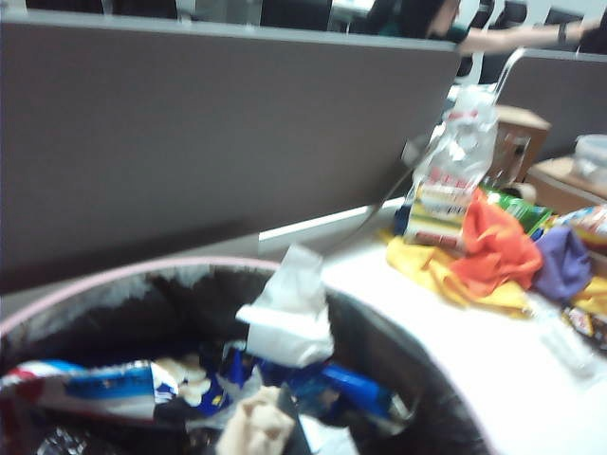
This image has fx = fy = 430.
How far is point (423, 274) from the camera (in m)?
0.740
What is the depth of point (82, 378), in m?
0.179
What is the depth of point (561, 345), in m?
0.655
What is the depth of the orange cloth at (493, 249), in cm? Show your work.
True span ≈ 14.8 cm
Endpoints: (466, 284), (517, 220)
Span in the image = √((517 - 466)² + (284 - 220)²) = 82 px
Distance = focal length × true span / span in the image = 430 × 14.8 / 82 = 77.6 cm
